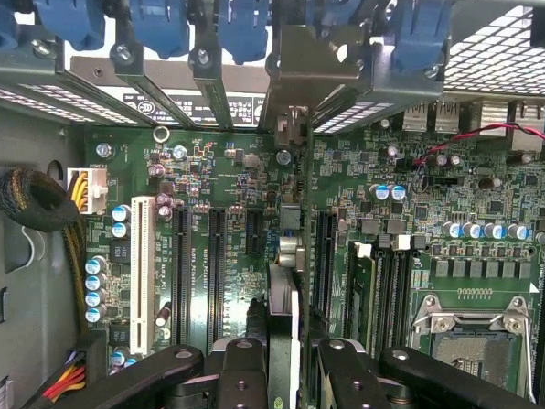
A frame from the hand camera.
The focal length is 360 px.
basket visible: Nope.
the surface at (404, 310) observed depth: 0.215 m.
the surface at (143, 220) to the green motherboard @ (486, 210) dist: 0.198 m.
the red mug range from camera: No red mug visible.
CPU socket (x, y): (473, 333)
